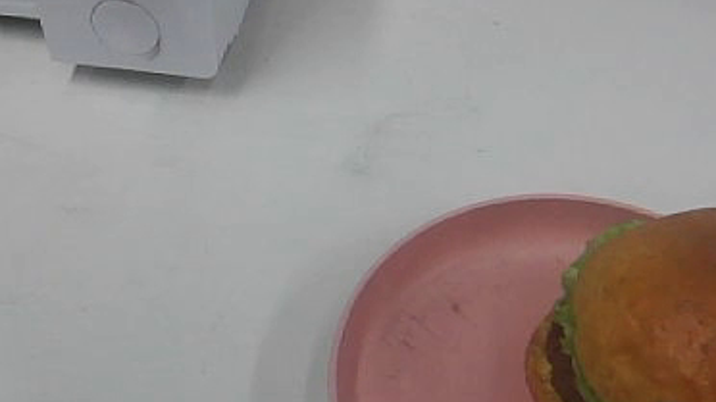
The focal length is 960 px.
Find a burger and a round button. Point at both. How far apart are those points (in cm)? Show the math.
Burger: at (697, 308), depth ~ 32.9 cm
Round button: at (127, 29), depth ~ 50.5 cm
Gap in the image plane ~ 27.3 cm
Depth gap = 50.5 - 32.9 = 17.6 cm
Straight-line distance = sqrt(gap in the image plane**2 + depth gap**2) = sqrt(27.3**2 + 17.6**2) = 32.5 cm
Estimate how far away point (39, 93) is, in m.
0.535
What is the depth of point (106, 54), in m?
0.521
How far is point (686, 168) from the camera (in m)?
0.516
